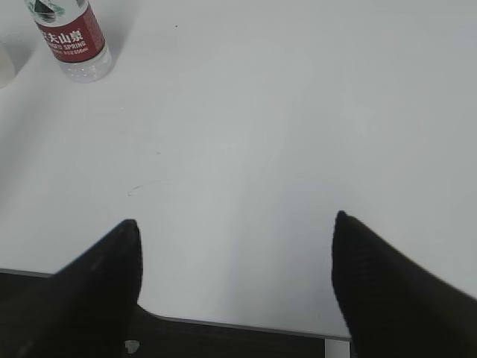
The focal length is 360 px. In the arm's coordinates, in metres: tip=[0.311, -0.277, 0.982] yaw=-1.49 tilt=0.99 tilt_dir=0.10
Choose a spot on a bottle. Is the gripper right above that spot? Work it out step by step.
Bottle: pixel (70, 41)
Going straight down, the gripper lands at: (240, 333)
Gap right in the image ≈ -0.181 m
Gap up in the image ≈ 0.293 m
Image right, in the arm's axes = (cos(yaw), sin(yaw)) = (cos(-1.49), sin(-1.49)) = (0.081, -0.997)
Image up, in the arm's axes = (-sin(yaw), cos(yaw)) = (0.997, 0.081)
Move = gap right × image right + gap up × image up = -0.181 × (0.081, -0.997) + 0.293 × (0.997, 0.081) = (0.277, 0.204) m
Target = tip + move = (0.311, -0.277) + (0.277, 0.204) = (0.588, -0.073) m
Distance to move = √(0.277² + 0.204²) = 0.344 m
Lined up (within 0.02 m)? 0.344 ≥ 0.02, so no
